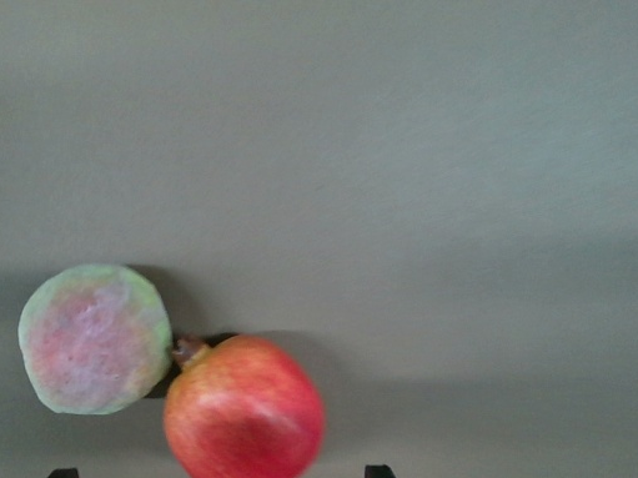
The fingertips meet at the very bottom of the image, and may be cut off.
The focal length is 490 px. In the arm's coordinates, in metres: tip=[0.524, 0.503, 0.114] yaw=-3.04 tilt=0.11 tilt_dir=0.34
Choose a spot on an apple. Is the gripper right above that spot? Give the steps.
Apple: at (244, 418)
Going straight down, the gripper lands at: (243, 415)
Error right in the image ≈ 0.001 m
Error up in the image ≈ -0.001 m
Image right, in the arm's axes = (cos(yaw), sin(yaw)) = (cos(-3.04), sin(-3.04)) = (-0.995, -0.101)
Image up, in the arm's axes = (-sin(yaw), cos(yaw)) = (0.101, -0.995)
Move = error right × image right + error up × image up = 0.001 × (-0.995, -0.101) + (-0.001) × (0.101, -0.995) = (-0.001, 0.001) m
New position = tip + move = (0.524, 0.503) + (-0.001, 0.001) = (0.523, 0.504) m
Length of the move = √((-0.001)² + 0.001²) = 0.001 m
Lined up (within 0.02 m)? 0.001 < 0.02, so yes
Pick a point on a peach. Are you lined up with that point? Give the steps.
Peach: at (94, 337)
Going straight down, the gripper lands at: (243, 415)
Error right in the image ≈ -0.067 m
Error up in the image ≈ 0.037 m
Image right, in the arm's axes = (cos(yaw), sin(yaw)) = (cos(-3.04), sin(-3.04)) = (-0.995, -0.101)
Image up, in the arm's axes = (-sin(yaw), cos(yaw)) = (0.101, -0.995)
Move = error right × image right + error up × image up = -0.067 × (-0.995, -0.101) + 0.037 × (0.101, -0.995) = (0.070, -0.030) m
New position = tip + move = (0.524, 0.503) + (0.070, -0.030) = (0.594, 0.473) m
Length of the move = √(0.070² + (-0.030)²) = 0.076 m
Lined up (within 0.02 m)? 0.076 ≥ 0.02, so no
